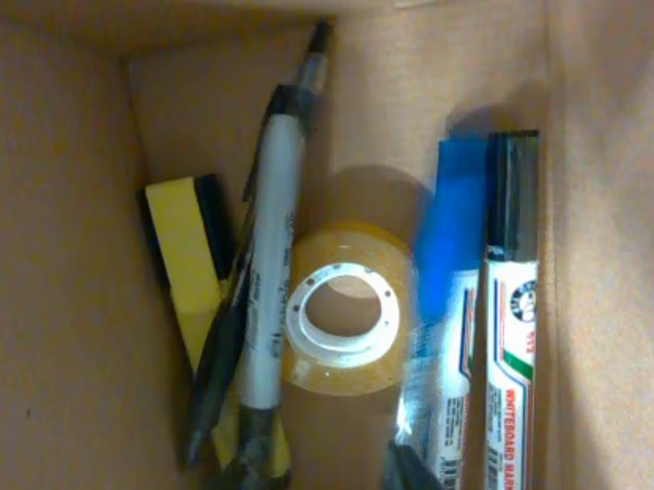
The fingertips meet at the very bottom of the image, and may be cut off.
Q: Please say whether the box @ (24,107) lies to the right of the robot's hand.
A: No.
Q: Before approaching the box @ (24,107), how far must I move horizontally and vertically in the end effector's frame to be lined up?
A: 68 mm to the left, 59 mm up.
